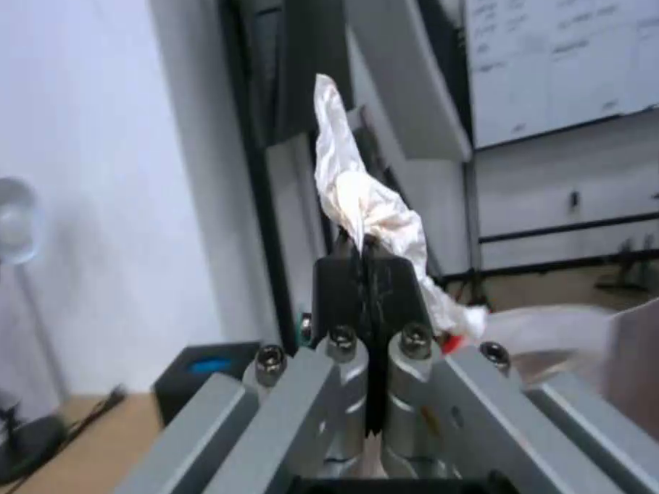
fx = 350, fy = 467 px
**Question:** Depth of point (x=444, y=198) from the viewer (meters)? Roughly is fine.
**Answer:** 2.84 m.

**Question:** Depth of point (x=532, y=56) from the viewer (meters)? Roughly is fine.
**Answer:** 2.33 m.

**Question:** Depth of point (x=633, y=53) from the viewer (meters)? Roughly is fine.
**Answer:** 2.23 m.

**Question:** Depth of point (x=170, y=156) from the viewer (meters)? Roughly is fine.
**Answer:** 0.72 m.

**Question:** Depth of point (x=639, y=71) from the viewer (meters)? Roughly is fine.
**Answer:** 2.24 m.

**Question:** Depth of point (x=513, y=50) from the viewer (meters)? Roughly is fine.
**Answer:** 2.34 m.

